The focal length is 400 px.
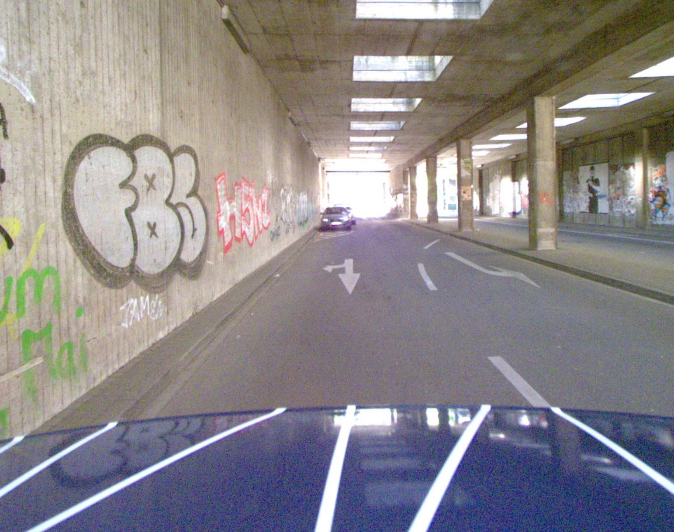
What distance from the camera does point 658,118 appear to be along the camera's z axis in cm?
1555

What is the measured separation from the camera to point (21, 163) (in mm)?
2627

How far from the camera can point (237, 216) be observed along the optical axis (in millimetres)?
7672

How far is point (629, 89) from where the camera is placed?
10911 mm

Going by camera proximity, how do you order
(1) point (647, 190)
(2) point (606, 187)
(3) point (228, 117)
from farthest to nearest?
(2) point (606, 187), (1) point (647, 190), (3) point (228, 117)

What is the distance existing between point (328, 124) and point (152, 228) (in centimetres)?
1289

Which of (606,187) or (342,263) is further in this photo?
(606,187)

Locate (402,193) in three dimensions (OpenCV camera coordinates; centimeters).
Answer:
(599, -674, 3574)

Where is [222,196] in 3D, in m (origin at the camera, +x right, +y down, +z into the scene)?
(-1.95, -1.21, 6.78)

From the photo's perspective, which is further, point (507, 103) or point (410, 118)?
point (410, 118)

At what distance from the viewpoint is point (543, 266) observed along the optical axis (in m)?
8.90

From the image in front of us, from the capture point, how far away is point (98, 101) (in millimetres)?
3323

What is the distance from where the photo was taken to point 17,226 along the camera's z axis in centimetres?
264

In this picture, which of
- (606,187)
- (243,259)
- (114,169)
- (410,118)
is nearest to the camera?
(114,169)

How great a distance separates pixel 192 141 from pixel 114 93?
1854mm

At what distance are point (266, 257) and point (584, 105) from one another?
507 inches

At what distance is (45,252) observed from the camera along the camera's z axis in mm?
2899

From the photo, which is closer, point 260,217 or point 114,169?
point 114,169

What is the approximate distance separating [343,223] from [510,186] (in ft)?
57.4

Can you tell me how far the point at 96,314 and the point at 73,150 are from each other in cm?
136

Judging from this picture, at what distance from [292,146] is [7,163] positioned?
513 inches

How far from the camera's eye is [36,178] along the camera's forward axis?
109 inches

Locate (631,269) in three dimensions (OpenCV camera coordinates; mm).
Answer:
(6053, 71, 8058)
